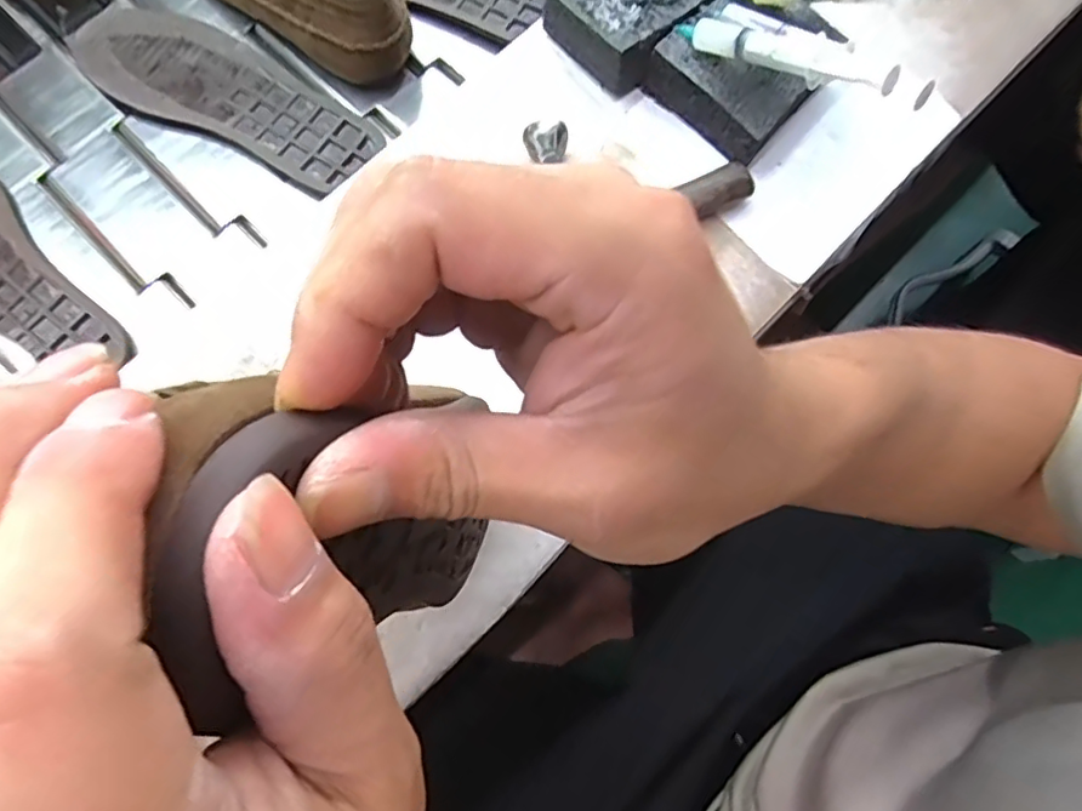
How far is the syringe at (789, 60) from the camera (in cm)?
38.2
